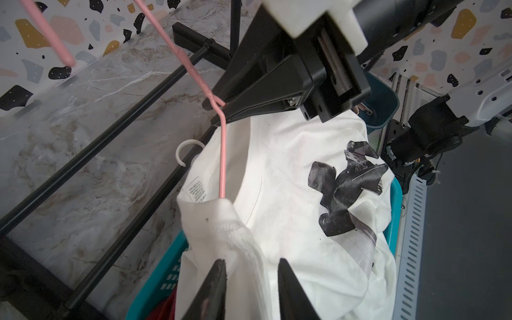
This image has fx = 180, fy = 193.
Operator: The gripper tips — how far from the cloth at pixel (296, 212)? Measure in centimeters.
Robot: 12.7 centimetres.
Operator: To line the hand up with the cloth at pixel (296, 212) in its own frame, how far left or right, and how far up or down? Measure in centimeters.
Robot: Right 5.1 centimetres, down 5.3 centimetres.
